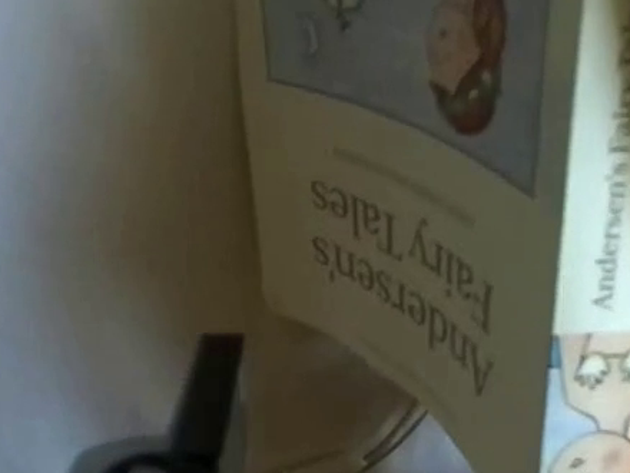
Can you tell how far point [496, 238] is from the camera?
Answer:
around 20.5 cm
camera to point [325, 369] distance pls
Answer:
around 35.1 cm
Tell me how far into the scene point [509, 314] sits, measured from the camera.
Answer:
around 20.6 cm
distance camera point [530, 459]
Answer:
around 20.7 cm
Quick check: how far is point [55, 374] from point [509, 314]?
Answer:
around 19.6 cm
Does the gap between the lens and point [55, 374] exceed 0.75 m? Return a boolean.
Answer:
false
